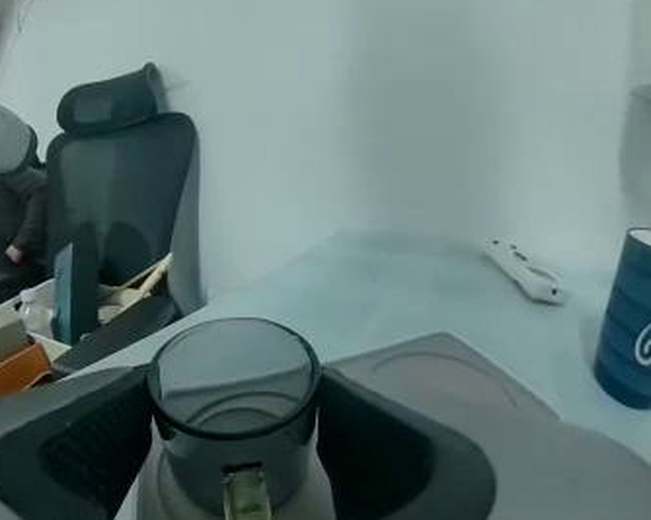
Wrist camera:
Checking: how far is the point at (478, 238) from my camera right now?
approximately 41 centimetres
checking depth order, the point at (94, 392) or the point at (193, 176) nearer the camera?
the point at (94, 392)
Which of the point at (492, 172) or the point at (145, 131) is the shorter distance from the camera?
the point at (492, 172)
